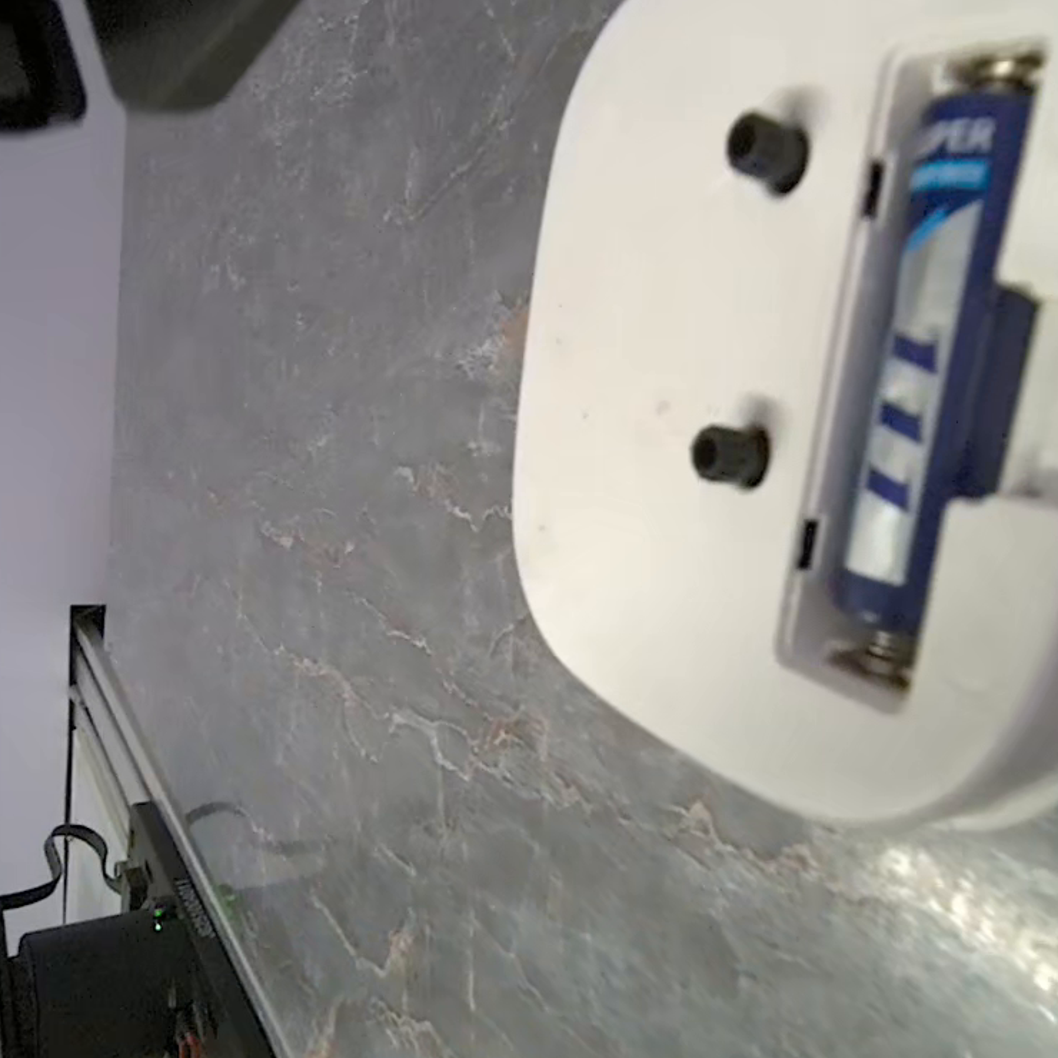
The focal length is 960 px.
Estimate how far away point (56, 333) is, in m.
0.570
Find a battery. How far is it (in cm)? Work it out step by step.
Position in the image: (954, 345)
Edges: (883, 355), (1019, 379)
Span in pixels = sqrt((1019 - 883)**2 + (379 - 355)**2) = 138 px
Physical span ~ 1.3 cm
Distance from the camera = focal length * physical span / span in pixels = 960 * 1.3 / 138 = 9.0 cm
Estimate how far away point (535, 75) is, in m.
0.206
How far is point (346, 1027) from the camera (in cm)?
29.6
